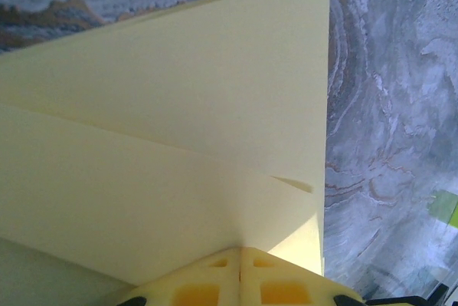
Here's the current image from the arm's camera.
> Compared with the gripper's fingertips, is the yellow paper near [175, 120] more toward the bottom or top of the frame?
top
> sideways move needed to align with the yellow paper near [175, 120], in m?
left by 0.013
